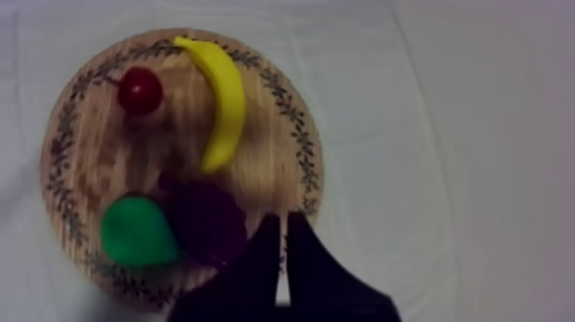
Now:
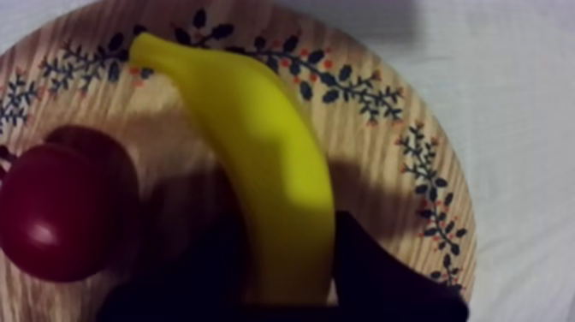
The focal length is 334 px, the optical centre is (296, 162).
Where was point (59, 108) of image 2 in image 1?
[134, 64]
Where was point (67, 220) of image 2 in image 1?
[148, 82]
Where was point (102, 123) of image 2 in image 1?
[151, 70]
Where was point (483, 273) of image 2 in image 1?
[332, 148]
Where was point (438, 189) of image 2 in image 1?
[283, 93]
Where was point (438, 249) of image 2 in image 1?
[290, 121]
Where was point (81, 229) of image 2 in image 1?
[152, 85]
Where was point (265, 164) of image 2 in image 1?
[210, 72]
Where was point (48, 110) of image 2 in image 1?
[130, 65]
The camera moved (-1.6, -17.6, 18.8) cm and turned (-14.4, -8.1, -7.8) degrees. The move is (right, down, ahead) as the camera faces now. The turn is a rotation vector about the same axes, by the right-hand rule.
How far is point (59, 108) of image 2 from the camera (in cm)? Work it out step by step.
Match in image 1: (134, 64)
Lens distortion: too large to triangulate
Depth ≈ 10.1 cm
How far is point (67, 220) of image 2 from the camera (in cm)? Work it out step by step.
Match in image 1: (148, 82)
Lens distortion: too large to triangulate
Depth ≈ 7.9 cm
